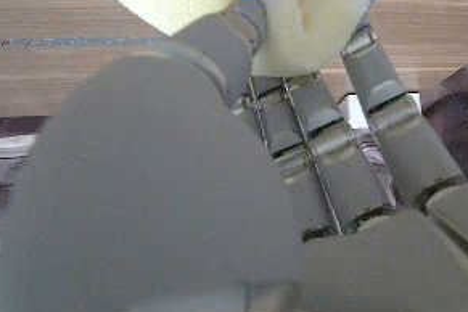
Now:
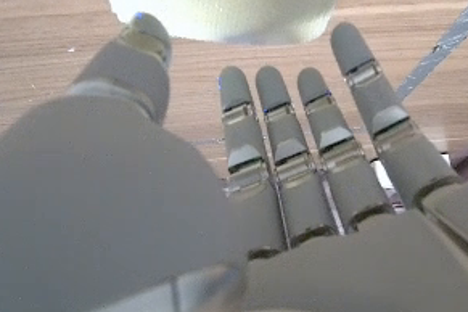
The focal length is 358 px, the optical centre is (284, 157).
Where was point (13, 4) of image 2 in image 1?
out of view
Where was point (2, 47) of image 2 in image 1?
out of view
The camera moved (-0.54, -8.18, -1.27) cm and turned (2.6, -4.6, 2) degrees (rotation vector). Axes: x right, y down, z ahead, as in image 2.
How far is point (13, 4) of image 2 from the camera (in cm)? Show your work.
Same point in image 1: out of view, so can't triangulate
Estimated depth ≈ 17.1 cm
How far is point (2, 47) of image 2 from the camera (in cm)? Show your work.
Same point in image 1: out of view, so can't triangulate
Estimated depth ≈ 20.4 cm
